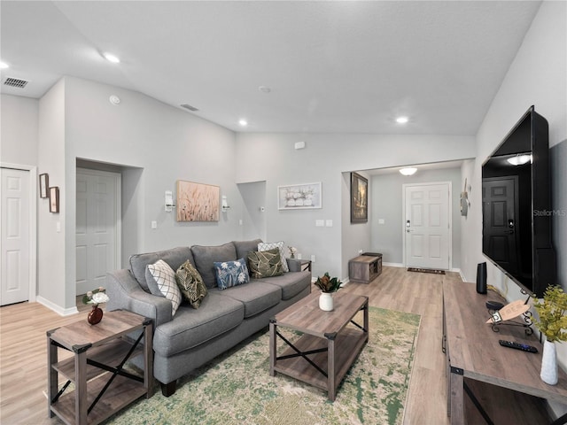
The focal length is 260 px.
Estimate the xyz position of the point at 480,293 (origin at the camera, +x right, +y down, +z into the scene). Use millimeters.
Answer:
(1705, 701, 2287)

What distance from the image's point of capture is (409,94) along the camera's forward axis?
257 cm

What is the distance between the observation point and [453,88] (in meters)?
2.33

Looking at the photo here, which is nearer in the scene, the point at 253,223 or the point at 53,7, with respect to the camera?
the point at 53,7

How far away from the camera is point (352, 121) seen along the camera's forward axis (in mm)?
3770

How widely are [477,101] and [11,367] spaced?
4.79 meters

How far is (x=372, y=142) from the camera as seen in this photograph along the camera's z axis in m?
4.34

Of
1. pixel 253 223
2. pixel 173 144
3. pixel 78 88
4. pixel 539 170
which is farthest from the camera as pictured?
pixel 253 223

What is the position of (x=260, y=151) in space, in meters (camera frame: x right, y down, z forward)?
(-0.49, -1.27, 5.52)

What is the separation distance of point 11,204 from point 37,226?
1.35 feet

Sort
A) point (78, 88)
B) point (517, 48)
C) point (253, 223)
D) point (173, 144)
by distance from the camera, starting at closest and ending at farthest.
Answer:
point (517, 48) < point (78, 88) < point (173, 144) < point (253, 223)

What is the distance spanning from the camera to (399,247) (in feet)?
20.7

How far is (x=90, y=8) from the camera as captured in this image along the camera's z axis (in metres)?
2.22

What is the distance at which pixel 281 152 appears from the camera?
525cm

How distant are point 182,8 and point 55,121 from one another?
2.78 m

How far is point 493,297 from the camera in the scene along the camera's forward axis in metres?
2.20

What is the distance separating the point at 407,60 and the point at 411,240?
4.96 metres

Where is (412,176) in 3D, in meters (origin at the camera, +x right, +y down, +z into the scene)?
(3.00, -0.83, 6.15)

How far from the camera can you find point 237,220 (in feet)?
19.4

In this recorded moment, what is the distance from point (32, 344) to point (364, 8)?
400 centimetres

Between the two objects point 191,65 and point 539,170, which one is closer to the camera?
point 539,170

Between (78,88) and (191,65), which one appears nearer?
(191,65)

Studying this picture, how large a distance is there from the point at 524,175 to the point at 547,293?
684 millimetres
